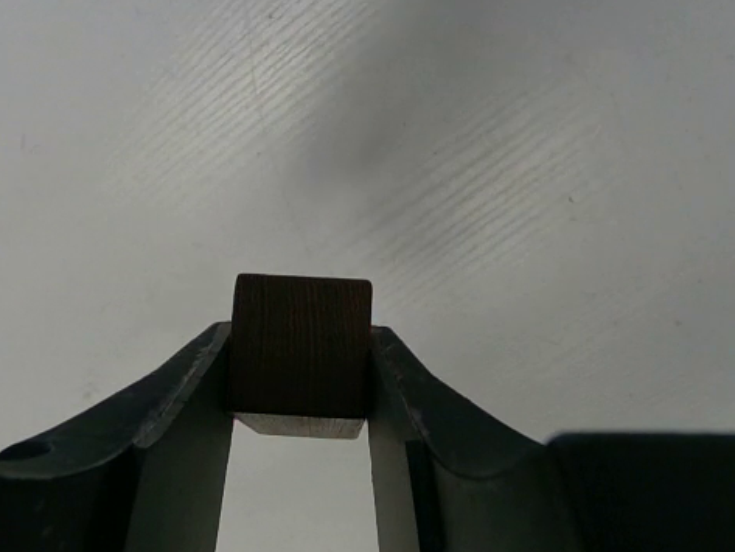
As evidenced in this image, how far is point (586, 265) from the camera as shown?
0.845 feet

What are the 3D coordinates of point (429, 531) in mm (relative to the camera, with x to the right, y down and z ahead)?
(6, 26, 63)

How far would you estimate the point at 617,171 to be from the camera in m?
0.241

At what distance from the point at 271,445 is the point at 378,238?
4.91 inches

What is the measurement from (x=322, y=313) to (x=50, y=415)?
24.8 centimetres

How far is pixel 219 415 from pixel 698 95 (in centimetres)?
20.7

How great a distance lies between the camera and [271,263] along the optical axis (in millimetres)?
264

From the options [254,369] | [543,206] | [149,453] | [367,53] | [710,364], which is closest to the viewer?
[149,453]

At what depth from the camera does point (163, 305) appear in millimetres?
275

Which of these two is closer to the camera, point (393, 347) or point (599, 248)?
point (393, 347)

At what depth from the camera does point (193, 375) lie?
105 mm

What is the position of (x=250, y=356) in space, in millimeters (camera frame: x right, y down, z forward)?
(-24, 17, 124)

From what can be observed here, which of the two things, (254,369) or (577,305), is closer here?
(254,369)

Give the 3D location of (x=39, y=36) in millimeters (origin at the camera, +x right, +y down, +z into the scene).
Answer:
(-129, -94, 227)

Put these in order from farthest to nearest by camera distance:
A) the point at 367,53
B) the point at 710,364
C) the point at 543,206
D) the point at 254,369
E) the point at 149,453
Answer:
the point at 710,364
the point at 543,206
the point at 367,53
the point at 254,369
the point at 149,453

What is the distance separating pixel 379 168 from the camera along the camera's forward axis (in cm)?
24.4

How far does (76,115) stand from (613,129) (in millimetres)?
212

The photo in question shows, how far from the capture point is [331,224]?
255 mm

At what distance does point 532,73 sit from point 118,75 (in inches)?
6.27

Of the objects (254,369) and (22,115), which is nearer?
(254,369)

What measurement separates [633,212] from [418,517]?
21.2 cm

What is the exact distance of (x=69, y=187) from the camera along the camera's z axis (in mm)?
253

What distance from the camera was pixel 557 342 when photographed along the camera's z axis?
0.897 ft
